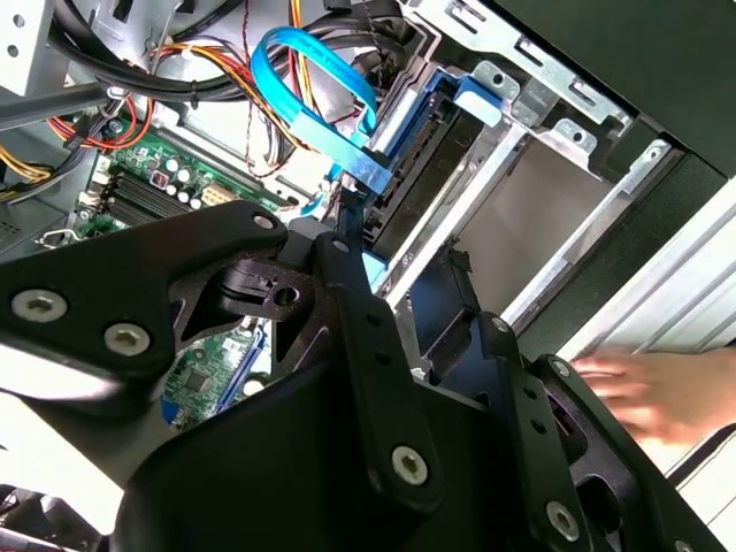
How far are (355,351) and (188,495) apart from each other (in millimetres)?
35

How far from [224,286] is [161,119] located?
25.3 centimetres

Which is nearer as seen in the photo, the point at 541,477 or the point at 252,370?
the point at 541,477

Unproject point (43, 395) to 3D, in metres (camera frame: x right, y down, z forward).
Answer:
(-0.044, 0.016, 0.061)

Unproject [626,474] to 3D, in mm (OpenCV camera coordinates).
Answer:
(53, 41, 92)

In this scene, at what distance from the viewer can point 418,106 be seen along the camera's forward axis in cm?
17.0

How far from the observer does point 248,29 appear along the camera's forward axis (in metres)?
0.285

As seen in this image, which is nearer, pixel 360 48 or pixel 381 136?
pixel 381 136

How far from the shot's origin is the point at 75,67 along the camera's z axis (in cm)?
24.4

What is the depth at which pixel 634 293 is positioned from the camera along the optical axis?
0.373m

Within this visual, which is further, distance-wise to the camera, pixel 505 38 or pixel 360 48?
pixel 360 48

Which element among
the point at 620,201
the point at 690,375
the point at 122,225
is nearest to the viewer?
the point at 620,201

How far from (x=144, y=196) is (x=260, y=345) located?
147 mm

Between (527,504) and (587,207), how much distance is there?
0.511 feet

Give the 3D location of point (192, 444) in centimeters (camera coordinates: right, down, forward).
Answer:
(-2.3, 2.3, 6.1)

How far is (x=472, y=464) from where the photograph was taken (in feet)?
0.255

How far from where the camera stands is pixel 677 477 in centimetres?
58.2

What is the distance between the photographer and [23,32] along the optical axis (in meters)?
0.146

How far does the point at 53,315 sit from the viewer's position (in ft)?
0.203

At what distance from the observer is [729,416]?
1.286 feet

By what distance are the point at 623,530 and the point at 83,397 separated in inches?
3.81

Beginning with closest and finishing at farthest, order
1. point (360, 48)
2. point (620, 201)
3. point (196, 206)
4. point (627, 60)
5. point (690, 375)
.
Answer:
point (627, 60)
point (620, 201)
point (360, 48)
point (196, 206)
point (690, 375)

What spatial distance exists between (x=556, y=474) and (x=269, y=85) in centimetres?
13.0
